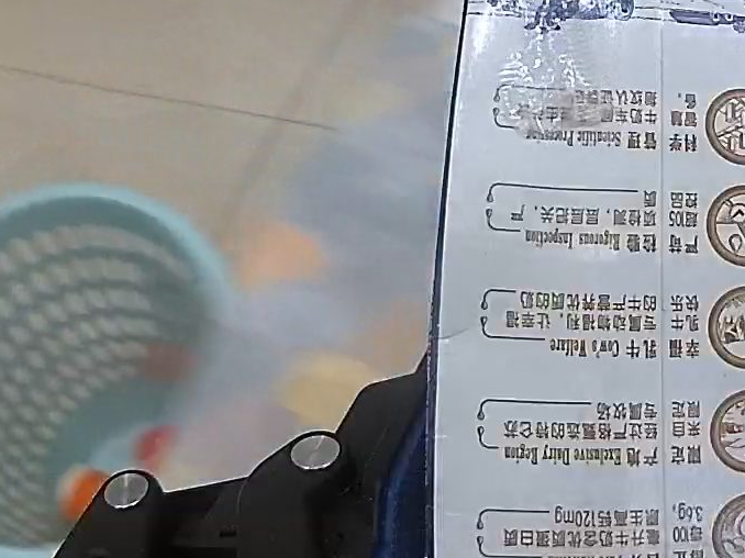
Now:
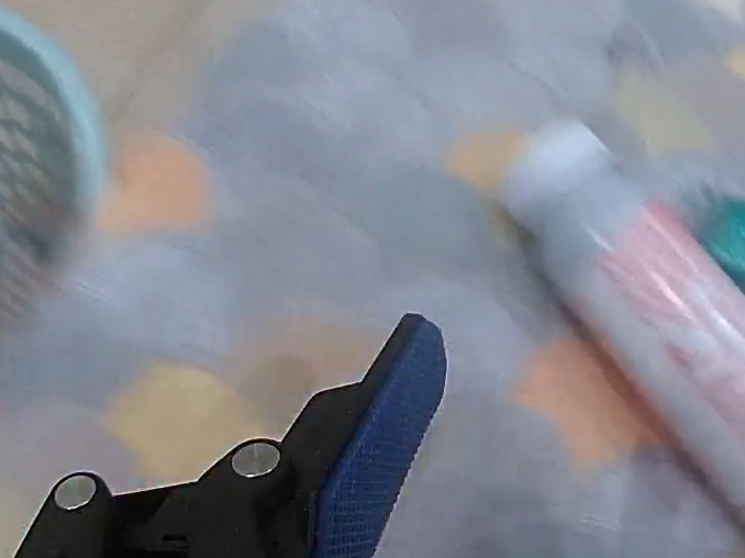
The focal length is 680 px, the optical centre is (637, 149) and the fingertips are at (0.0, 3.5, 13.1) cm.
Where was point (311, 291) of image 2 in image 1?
[414, 299]
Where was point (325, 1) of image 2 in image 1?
[372, 126]
